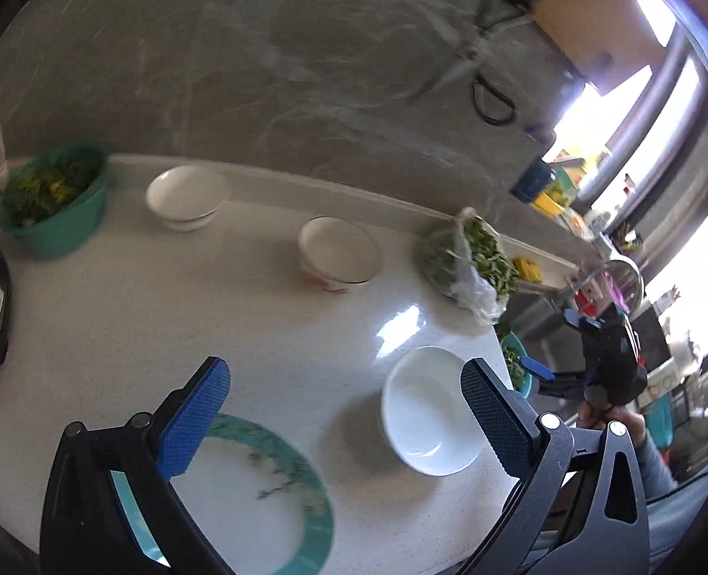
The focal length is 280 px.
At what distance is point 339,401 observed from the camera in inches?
11.72

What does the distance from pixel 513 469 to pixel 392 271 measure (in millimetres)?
395

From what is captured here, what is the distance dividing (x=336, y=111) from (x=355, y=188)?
14.2 centimetres

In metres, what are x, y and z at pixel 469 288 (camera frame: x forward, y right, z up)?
(0.425, 0.186, -0.002)

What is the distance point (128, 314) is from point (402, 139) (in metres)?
0.434

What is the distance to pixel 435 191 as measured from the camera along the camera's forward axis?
47.1 centimetres

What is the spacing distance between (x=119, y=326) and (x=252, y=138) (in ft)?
0.972

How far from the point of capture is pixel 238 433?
9.20 inches

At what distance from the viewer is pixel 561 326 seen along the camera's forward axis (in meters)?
0.850

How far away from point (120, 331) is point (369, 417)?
30.6 cm

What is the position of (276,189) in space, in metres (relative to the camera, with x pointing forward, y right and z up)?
(0.399, -0.117, 0.149)

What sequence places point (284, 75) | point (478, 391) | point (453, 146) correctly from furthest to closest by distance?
point (453, 146), point (284, 75), point (478, 391)

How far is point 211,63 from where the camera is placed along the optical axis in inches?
8.80

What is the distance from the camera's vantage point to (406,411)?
32.2cm

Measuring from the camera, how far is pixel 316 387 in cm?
29.7

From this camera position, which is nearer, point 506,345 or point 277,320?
point 277,320

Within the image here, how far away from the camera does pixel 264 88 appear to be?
27.3cm

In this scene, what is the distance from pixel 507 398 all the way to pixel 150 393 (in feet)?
0.979

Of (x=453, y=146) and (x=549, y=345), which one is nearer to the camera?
(x=453, y=146)

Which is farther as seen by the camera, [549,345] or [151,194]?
[549,345]

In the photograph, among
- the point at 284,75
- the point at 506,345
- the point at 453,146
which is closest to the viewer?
the point at 284,75

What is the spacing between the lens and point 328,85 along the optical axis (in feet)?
0.938

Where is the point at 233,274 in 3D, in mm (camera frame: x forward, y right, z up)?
(333, -152, 17)
